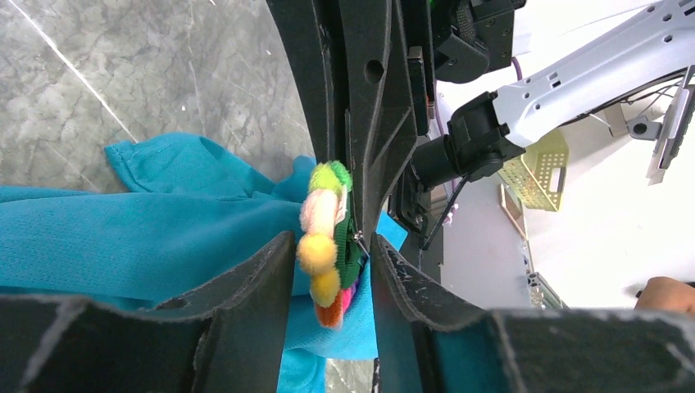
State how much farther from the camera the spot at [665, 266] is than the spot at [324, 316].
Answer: ~59.4 in
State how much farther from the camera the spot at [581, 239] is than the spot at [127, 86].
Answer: ~49.8 in
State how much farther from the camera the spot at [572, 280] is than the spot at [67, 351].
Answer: ~70.3 in
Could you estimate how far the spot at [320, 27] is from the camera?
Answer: ~5.7 in
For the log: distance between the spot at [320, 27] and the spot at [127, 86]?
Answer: ~6.6 in
